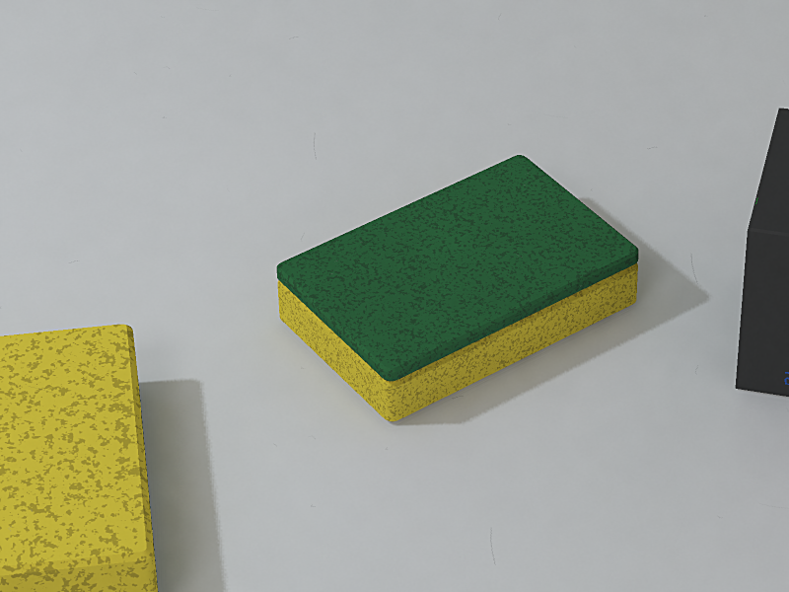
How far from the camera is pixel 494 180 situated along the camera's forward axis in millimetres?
1042

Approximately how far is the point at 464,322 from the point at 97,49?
24.9cm

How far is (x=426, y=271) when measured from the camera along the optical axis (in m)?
1.003

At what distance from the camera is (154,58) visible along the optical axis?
1.148 metres

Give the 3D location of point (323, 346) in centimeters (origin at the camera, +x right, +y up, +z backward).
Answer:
(-2.5, -1.8, -99.9)

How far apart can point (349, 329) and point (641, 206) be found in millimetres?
147

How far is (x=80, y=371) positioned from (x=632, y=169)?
245 mm

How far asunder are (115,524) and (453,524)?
11.5 centimetres

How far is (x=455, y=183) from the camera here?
1.041 m

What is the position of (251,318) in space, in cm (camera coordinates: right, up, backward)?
(-5.1, -0.8, -102.5)

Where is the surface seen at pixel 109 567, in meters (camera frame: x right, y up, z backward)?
(-0.090, -0.085, -0.896)

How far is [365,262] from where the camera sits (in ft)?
3.305

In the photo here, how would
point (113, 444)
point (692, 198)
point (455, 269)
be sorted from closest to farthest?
point (113, 444) < point (455, 269) < point (692, 198)

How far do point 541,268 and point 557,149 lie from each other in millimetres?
106

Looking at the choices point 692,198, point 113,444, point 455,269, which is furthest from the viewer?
point 692,198

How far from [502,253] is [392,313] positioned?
5.0 centimetres

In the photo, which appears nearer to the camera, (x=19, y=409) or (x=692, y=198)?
(x=19, y=409)

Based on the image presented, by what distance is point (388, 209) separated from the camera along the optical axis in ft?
3.514

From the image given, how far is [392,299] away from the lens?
99.2 cm

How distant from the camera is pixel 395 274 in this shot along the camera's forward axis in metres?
1.002

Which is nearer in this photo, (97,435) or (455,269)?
(97,435)

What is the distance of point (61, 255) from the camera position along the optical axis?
105.5cm

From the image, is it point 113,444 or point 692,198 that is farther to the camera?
point 692,198
